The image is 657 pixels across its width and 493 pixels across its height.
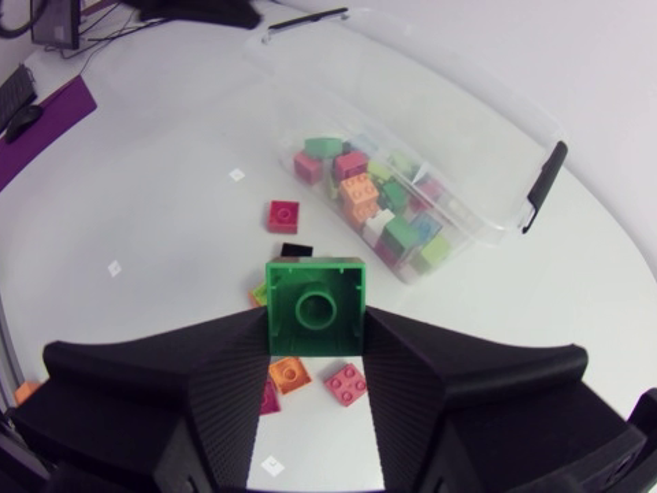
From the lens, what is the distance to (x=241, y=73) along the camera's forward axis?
1.618ft

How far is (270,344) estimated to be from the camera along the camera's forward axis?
101 millimetres

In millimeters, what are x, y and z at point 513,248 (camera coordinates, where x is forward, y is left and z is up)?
(366, -249, -6)

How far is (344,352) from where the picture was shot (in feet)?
0.343

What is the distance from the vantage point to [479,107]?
11.13 inches

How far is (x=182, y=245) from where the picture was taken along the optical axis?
334 mm

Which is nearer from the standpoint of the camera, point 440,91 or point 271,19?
point 440,91

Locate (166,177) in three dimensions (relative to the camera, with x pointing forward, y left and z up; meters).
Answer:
(0.376, 0.221, 0.092)

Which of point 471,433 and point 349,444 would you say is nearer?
point 471,433

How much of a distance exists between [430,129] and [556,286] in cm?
27.7

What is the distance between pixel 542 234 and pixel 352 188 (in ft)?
1.016

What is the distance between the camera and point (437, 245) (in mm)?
238

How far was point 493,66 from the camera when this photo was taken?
0.452m

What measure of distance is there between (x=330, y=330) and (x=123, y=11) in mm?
1329

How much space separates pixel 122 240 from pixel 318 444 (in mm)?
325

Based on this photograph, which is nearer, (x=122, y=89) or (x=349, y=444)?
(x=349, y=444)

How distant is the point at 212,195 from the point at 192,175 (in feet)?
0.158

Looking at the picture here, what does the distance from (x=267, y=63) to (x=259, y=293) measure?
20.6 centimetres

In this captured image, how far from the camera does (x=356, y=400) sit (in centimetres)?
27.6

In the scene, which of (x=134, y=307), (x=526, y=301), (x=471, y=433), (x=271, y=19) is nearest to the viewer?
(x=471, y=433)

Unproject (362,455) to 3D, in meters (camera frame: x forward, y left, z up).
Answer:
(0.251, -0.033, -0.202)

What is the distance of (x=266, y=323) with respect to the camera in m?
0.096

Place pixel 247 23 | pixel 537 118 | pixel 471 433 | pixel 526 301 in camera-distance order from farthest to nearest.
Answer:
pixel 526 301, pixel 537 118, pixel 247 23, pixel 471 433
